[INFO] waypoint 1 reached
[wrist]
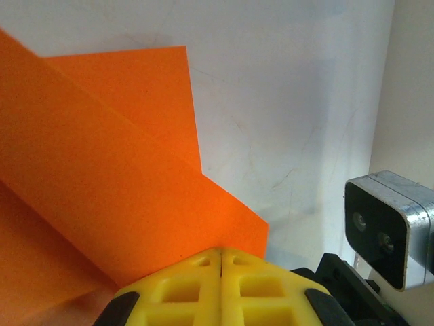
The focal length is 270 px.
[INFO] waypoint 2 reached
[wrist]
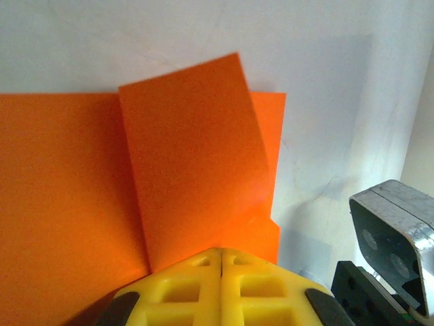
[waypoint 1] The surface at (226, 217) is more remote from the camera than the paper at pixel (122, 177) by 2.5 cm.
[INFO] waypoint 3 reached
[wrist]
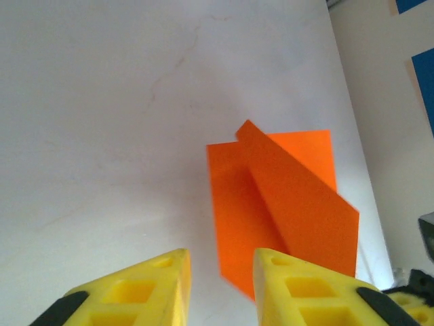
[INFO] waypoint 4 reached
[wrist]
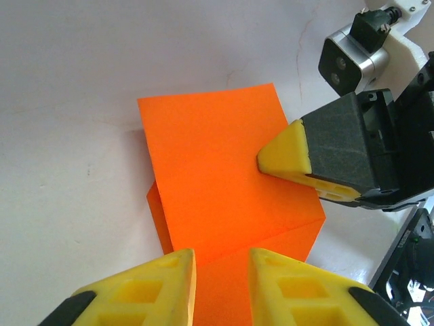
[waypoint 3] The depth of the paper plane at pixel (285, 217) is 18.4 cm.
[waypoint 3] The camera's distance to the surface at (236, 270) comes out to 19.9 cm.
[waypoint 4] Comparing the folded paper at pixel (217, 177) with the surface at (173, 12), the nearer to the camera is the folded paper at pixel (217, 177).
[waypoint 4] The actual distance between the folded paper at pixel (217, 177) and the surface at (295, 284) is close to 10.3 cm.
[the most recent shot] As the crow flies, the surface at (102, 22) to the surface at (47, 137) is 9.1 cm.
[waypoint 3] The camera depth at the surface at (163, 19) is 27.6 cm.
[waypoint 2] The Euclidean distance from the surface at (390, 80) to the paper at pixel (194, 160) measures 27.7 cm.
